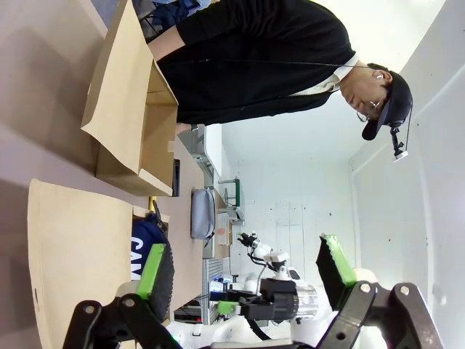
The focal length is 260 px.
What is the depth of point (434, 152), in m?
1.86
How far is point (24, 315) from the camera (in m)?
0.22
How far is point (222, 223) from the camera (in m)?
2.31
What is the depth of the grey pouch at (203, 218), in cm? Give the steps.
Actual size ≈ 20.7 cm
Endpoints: (203, 188), (203, 239)
Size in pixels = 239 - 188 = 51 px
Depth = focal length × actual size / size in pixels = 260 × 20.7 / 51 = 105.5 cm
